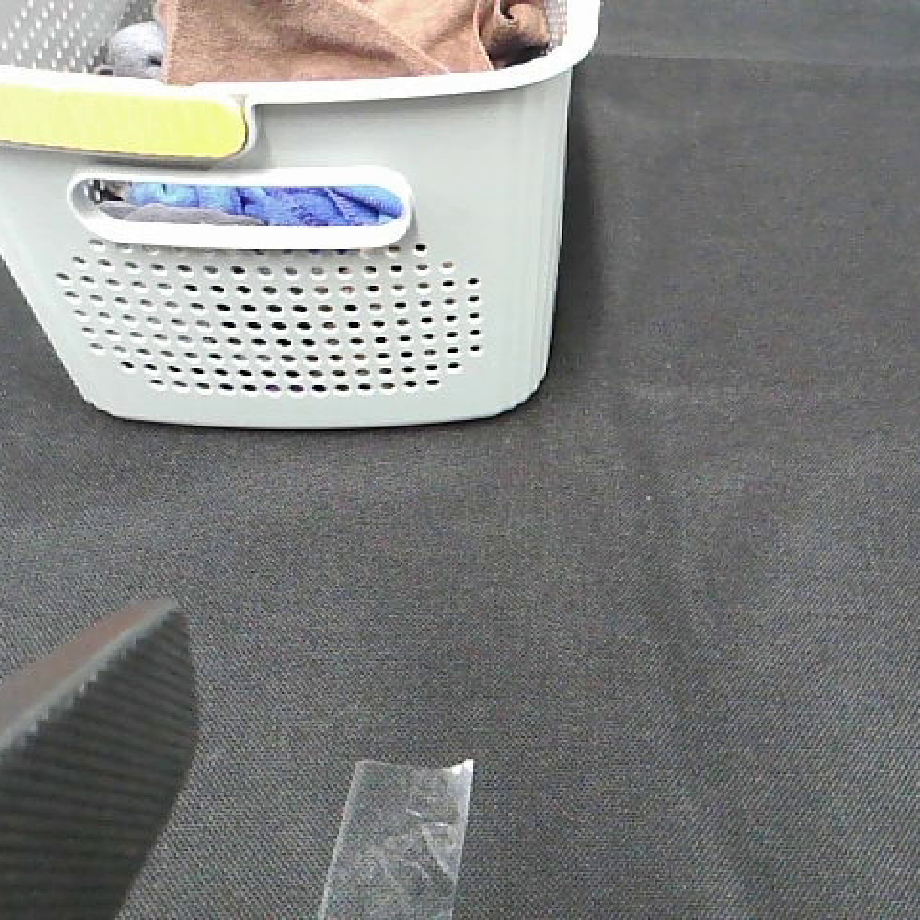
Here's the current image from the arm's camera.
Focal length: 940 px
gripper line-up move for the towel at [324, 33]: 0.114 m to the left, 0.083 m up
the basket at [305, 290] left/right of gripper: left
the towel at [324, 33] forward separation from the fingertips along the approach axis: 0.404 m
